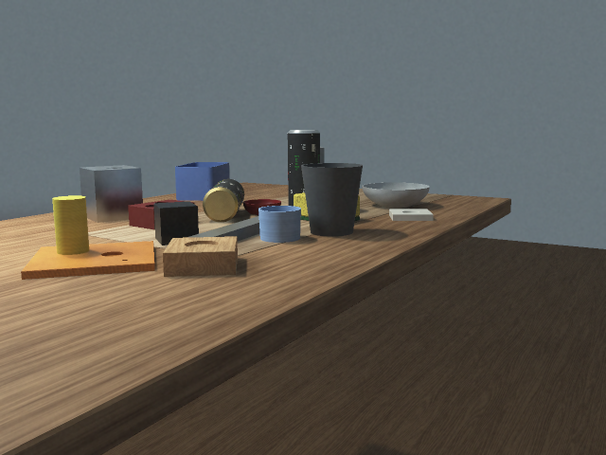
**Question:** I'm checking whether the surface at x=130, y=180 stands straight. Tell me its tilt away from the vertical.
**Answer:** 0°

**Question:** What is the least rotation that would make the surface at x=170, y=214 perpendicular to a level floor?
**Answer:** 0°

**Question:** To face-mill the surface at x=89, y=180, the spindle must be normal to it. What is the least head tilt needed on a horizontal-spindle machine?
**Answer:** 0°

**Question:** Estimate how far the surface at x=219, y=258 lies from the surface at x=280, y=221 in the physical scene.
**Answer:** 16.6 cm

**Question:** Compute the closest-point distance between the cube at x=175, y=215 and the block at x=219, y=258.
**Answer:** 7.6 cm

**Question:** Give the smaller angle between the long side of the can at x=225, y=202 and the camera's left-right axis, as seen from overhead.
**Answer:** 89°

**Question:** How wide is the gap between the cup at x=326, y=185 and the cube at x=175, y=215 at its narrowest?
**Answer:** 14.5 cm

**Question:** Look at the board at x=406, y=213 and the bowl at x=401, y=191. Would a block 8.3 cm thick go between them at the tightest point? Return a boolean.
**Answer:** false

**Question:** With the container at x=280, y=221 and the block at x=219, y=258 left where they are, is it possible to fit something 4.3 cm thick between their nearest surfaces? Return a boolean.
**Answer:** true

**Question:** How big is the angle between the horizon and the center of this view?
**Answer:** 10°

